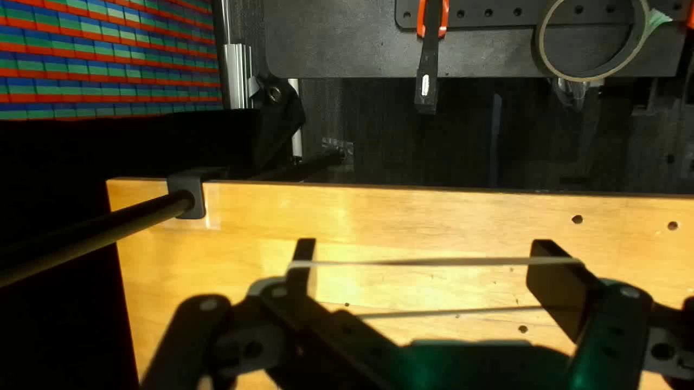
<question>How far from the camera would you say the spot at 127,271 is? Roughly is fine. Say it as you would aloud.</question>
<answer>five hundred forty-two millimetres</answer>
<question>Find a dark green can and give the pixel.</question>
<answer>not in the image</answer>
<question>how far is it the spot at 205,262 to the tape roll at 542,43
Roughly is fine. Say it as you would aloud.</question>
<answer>four hundred ninety-nine millimetres</answer>
